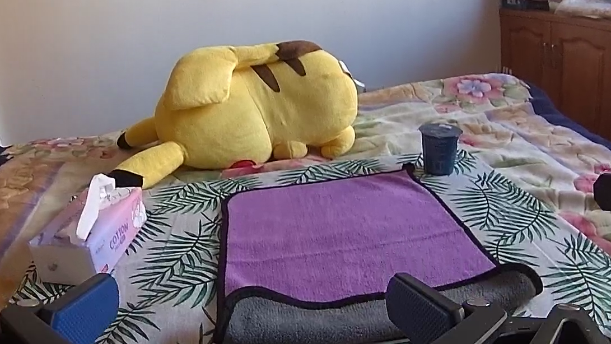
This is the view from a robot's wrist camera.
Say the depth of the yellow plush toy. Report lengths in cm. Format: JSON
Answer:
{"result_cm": 75}
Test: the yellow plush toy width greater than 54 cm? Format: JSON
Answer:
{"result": false}
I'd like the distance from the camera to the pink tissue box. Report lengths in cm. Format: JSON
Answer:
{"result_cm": 43}
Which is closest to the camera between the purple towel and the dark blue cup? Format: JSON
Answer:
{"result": "purple towel"}
